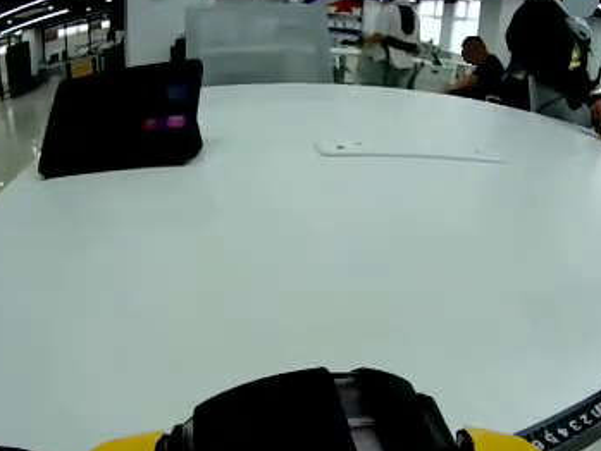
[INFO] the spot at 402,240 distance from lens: 299 millimetres.
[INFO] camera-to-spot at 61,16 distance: 4193 millimetres.
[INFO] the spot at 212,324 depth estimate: 208 millimetres.
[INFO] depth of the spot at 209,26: 1004 millimetres.
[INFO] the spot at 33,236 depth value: 290 millimetres.
